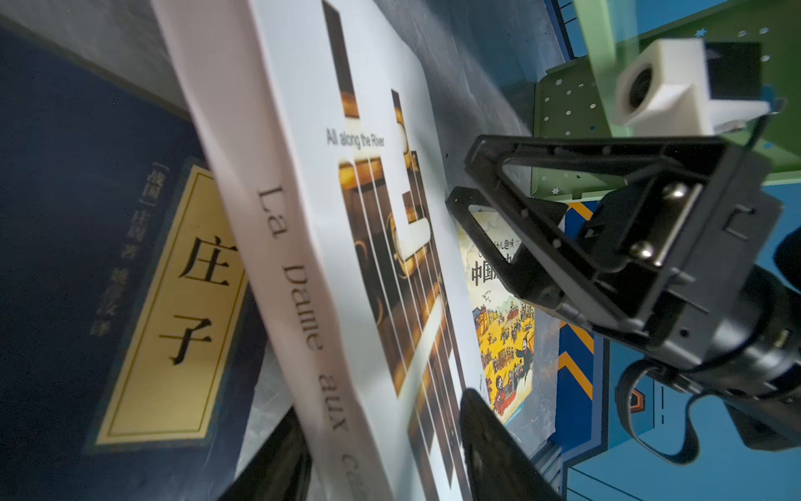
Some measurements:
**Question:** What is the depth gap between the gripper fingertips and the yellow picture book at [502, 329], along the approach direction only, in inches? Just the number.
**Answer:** 7.5

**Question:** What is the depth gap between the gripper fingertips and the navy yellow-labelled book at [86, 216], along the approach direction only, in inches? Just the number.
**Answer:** 0.8

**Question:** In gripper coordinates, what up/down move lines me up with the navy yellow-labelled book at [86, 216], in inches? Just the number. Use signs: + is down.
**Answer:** -2.2

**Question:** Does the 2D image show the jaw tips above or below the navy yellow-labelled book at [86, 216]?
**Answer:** below

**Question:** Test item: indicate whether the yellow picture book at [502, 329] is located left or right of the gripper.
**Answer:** right

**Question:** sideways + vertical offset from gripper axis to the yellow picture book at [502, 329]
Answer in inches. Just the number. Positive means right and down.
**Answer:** [5.1, 5.6]

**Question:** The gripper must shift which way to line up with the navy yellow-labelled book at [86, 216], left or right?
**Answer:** left

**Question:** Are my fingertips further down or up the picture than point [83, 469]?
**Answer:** up

